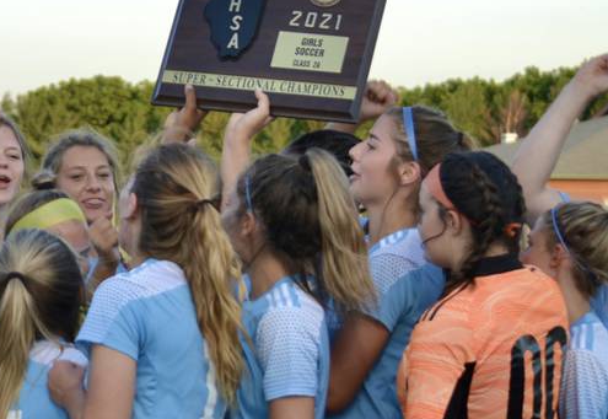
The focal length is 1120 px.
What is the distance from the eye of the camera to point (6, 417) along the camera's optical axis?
3.28 meters

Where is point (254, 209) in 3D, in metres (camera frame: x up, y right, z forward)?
(0.00, -0.15, 3.35)

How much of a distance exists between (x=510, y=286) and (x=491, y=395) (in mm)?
314

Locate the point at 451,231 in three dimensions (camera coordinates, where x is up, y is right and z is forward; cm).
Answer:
(-6, 43, 329)

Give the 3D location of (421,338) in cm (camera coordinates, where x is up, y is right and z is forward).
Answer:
(-36, 32, 312)

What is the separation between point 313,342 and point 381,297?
1.20 feet

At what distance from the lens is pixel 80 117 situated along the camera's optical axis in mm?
43732

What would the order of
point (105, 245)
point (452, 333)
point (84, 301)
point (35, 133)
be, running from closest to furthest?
point (452, 333)
point (84, 301)
point (105, 245)
point (35, 133)

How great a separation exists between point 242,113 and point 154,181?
1.00 metres

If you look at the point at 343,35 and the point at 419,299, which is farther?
the point at 343,35

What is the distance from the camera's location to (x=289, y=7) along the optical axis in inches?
168

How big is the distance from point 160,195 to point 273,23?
1.27 meters

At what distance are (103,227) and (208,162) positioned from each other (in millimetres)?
1350

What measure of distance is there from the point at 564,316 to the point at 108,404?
1330 millimetres

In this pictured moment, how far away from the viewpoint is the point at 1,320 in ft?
11.0

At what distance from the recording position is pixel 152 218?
324 centimetres

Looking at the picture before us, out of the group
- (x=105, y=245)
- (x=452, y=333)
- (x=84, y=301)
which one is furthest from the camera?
(x=105, y=245)

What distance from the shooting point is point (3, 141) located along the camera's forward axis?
498 centimetres

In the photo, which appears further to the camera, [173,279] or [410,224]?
[410,224]

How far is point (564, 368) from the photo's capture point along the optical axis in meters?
3.49

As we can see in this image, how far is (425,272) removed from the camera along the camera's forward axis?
362cm

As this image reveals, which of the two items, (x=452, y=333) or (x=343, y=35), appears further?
(x=343, y=35)

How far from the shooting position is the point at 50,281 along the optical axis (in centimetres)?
343
